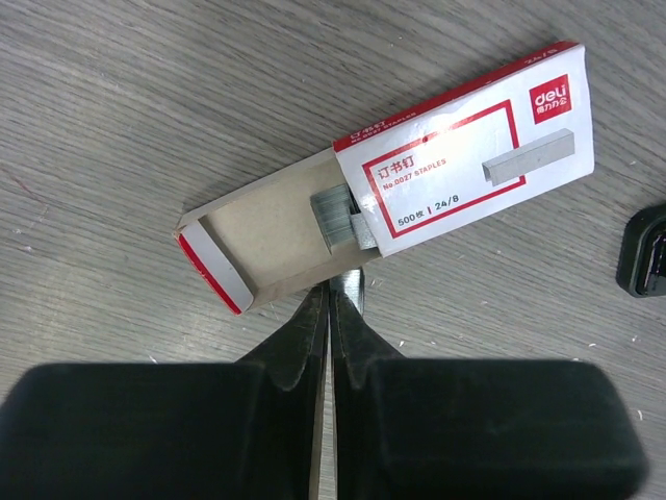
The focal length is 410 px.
Q: Judging from the image, how far is the point at (446, 156) from the point at (354, 345)? (in cm) Round it. Tell me briefly.
A: Estimated: 6 centimetres.
Q: Does the point at (176, 255) lie farther from the camera than the point at (384, 160)? Write 1 for yes and 0 for no.
A: 1
Q: What's the 3D distance the point at (86, 228) to the point at (245, 138)? (in cm) Round it. Answer in a sentence.
A: It's about 6 centimetres.
Q: Would you say the point at (354, 345) sits under 20 centimetres away from the camera? Write 1 for yes and 0 for no.
A: 1
Q: Range to the point at (86, 228)? (in cm) Round it. Answer in a sentence.
A: I'd say 13 centimetres.
